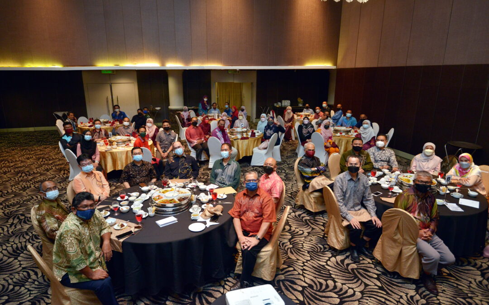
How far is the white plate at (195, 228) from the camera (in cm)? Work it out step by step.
Edge pixels: (188, 228), (205, 226)
Real span ≈ 21.3 cm
Span in pixels = sqrt((205 - 188)^2 + (228 - 226)^2) = 17 px
Focal length ≈ 290 px
Depth = focal length * real span / span in pixels = 290 * 21.3 / 17 = 363.4 cm
